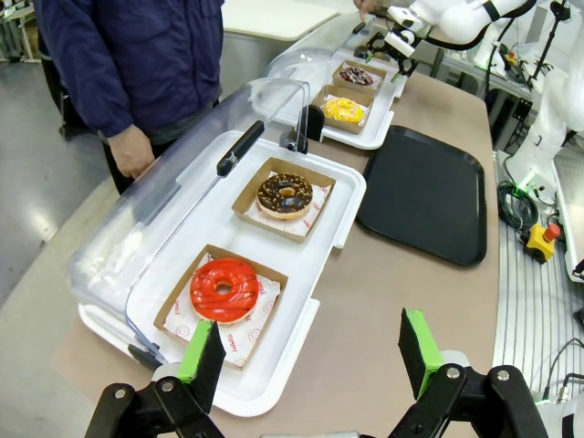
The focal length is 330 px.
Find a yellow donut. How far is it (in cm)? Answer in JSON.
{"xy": [339, 109], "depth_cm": 71.2}
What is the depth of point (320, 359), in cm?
41.6
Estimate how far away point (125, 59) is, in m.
0.467
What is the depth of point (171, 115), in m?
0.592
